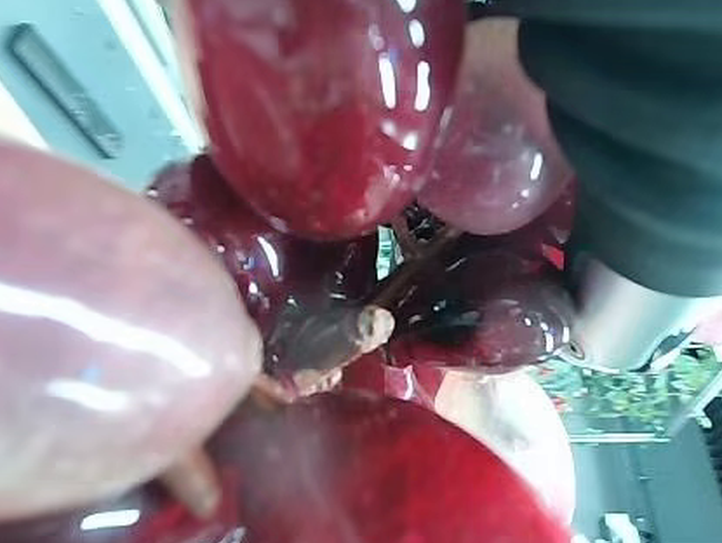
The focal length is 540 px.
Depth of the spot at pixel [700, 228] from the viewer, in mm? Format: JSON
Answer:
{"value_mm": 64}
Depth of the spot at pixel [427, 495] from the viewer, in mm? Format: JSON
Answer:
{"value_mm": 60}
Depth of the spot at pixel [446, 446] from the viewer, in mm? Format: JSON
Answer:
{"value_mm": 65}
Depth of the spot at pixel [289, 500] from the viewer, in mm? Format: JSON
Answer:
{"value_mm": 65}
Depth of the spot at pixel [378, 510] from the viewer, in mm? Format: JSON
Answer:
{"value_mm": 60}
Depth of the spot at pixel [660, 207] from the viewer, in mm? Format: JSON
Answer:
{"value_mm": 64}
